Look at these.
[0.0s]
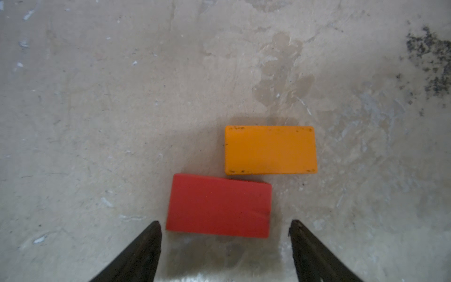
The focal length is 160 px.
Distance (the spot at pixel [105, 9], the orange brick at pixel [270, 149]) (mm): 155
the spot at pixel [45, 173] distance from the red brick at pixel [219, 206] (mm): 116
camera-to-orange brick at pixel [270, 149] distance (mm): 98
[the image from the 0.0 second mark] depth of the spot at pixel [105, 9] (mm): 120
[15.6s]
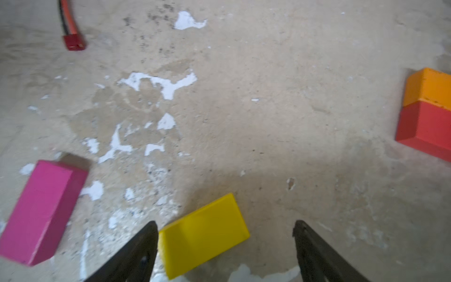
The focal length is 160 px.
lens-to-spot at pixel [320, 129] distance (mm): 132
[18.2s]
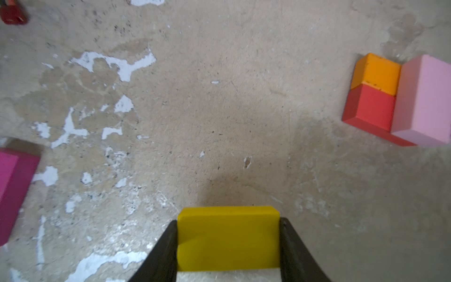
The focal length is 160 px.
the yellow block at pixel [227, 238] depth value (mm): 84
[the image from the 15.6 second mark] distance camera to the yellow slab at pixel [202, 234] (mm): 103
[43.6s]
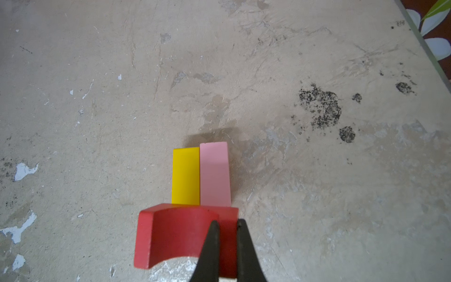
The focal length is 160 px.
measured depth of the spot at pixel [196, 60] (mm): 226
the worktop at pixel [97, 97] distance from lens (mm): 221
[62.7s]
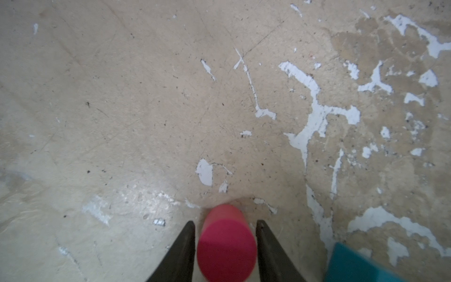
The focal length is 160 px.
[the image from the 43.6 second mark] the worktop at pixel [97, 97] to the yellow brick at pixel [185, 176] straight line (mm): 175
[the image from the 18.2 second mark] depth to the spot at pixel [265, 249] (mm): 83
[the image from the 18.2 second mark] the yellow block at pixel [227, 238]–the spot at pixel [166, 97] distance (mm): 110
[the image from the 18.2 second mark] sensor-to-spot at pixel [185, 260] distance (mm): 82
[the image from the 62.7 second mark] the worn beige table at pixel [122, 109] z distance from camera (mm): 115
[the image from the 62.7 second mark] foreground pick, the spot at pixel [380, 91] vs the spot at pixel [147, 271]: spot at pixel [147, 271]
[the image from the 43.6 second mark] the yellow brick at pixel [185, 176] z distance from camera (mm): 160
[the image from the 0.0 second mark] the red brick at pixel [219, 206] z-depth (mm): 93
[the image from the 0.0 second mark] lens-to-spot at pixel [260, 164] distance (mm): 97
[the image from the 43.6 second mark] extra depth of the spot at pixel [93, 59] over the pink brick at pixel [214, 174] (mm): 79
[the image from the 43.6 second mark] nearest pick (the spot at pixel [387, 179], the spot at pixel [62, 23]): spot at pixel [387, 179]
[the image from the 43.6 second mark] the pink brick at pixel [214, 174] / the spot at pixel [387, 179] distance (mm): 192
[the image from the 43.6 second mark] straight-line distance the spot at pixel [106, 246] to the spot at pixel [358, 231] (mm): 272
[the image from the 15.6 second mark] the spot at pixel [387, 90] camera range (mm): 138
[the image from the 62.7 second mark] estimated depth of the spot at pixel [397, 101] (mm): 124
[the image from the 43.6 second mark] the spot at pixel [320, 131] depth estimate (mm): 192
